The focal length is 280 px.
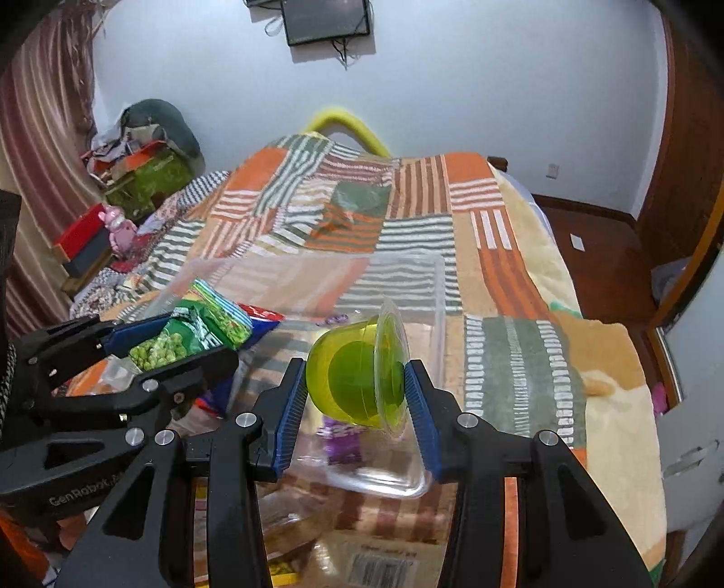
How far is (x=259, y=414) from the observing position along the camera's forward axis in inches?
3.20

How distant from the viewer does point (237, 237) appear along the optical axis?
52.0 cm

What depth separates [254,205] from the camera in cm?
56.8

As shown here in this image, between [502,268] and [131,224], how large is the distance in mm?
1209

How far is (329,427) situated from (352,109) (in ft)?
4.819

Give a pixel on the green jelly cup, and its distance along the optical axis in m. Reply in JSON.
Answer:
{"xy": [357, 376], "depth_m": 0.094}

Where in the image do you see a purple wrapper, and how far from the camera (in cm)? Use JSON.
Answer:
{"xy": [341, 437], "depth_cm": 16.2}

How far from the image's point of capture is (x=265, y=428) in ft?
0.245

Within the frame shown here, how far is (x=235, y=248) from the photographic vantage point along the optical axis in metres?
0.414

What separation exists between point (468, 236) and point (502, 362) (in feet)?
0.860

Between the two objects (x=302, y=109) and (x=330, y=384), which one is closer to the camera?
(x=330, y=384)

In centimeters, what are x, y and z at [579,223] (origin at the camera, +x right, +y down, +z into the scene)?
(137.7, -47.1, 124.7)

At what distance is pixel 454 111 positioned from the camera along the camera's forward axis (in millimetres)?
1112

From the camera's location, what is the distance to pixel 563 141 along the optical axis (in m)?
1.055

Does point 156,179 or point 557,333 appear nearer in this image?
point 557,333

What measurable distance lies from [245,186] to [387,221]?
1.209ft

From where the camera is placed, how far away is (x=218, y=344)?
12.5 centimetres

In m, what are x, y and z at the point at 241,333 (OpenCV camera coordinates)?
(-0.057, 0.016, 0.134)

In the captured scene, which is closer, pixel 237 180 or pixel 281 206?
pixel 281 206
